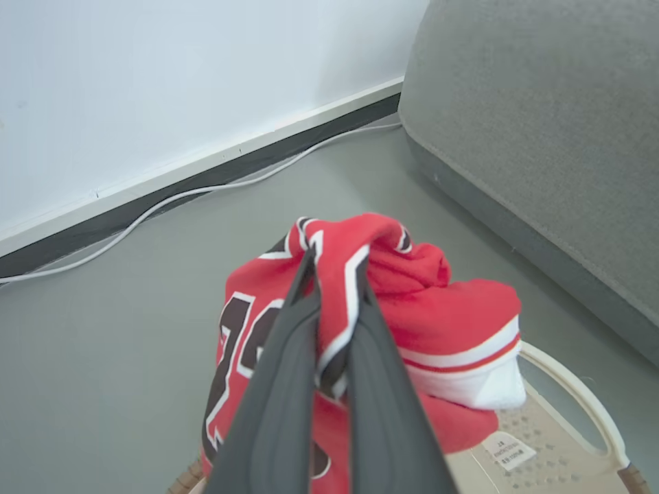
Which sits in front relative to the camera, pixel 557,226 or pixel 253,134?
pixel 557,226
